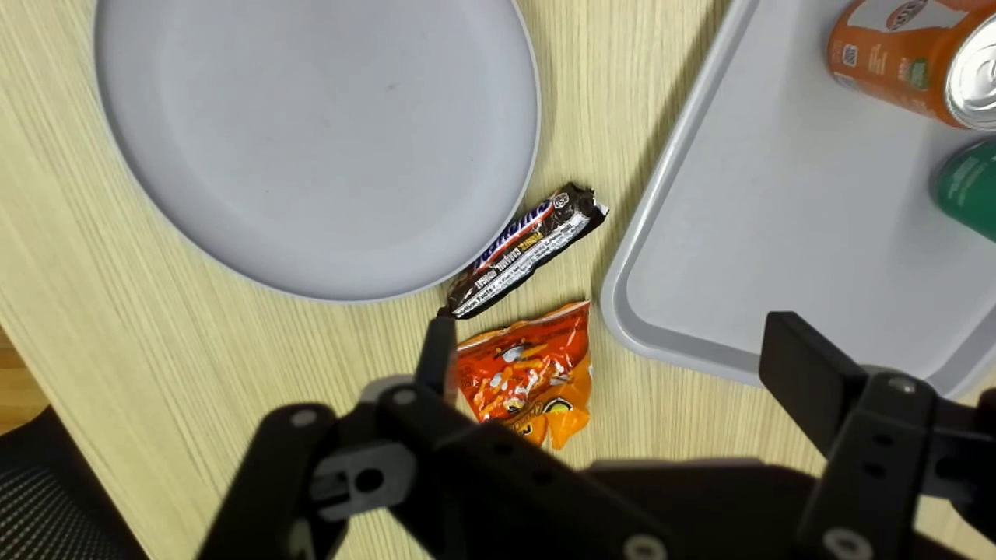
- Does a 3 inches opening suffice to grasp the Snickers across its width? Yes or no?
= Yes
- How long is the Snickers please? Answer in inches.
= 4.9
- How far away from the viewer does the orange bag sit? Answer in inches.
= 15.8
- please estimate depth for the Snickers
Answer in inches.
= 14.9
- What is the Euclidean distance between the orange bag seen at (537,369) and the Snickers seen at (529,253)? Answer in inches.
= 3.3
